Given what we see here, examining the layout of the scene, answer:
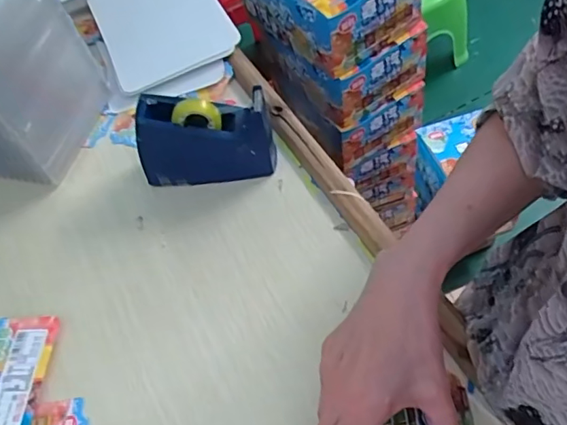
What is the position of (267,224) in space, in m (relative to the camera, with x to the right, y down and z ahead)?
(-0.016, 0.013, 0.531)

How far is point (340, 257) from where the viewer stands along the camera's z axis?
490 millimetres

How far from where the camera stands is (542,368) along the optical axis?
30.2 cm

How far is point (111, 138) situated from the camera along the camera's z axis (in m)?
0.623

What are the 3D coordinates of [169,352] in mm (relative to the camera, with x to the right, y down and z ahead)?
(-101, 125, 455)

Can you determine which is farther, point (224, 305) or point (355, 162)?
point (355, 162)

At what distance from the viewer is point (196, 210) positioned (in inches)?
21.66

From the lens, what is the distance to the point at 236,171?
0.549m

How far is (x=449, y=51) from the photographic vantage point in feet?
4.875

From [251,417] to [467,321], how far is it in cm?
19.2

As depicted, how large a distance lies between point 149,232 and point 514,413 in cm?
37.2

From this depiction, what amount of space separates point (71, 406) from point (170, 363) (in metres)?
0.089

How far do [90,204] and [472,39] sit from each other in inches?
52.78

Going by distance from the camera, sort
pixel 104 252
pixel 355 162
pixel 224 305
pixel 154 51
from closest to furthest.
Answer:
pixel 224 305 → pixel 104 252 → pixel 355 162 → pixel 154 51

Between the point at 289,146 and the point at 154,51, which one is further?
the point at 154,51

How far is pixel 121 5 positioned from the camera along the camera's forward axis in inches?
30.49

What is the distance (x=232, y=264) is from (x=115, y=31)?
49.6 centimetres

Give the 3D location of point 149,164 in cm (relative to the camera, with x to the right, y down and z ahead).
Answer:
(-13.8, -4.9, 54.4)

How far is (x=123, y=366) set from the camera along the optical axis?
0.450m

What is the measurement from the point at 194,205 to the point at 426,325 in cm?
31.0

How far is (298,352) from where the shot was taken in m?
0.435

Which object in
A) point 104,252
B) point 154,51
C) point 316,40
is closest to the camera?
point 104,252

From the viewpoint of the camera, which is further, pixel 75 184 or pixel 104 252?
pixel 75 184
